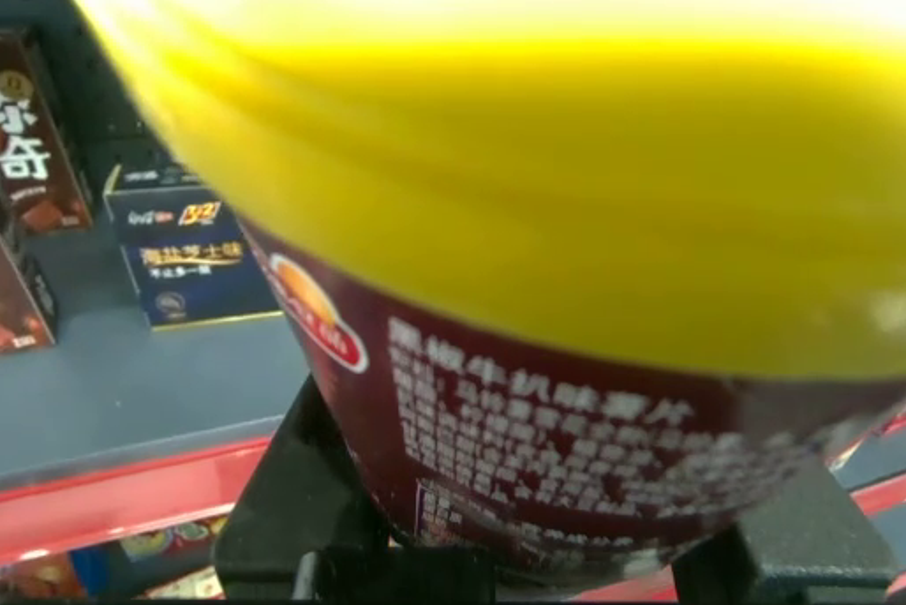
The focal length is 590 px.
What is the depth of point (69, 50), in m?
0.422
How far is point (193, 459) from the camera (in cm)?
32.2
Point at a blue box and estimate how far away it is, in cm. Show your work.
Location: (200, 284)
Edges: (159, 166), (215, 321)
Size in pixels = √((215 - 159)² + (321 - 166)²) = 165 px
True size ≈ 10.3 cm
Depth = focal length · true size / size in pixels = 590 · 10.3 / 165 = 36.8 cm
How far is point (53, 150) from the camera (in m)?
0.416
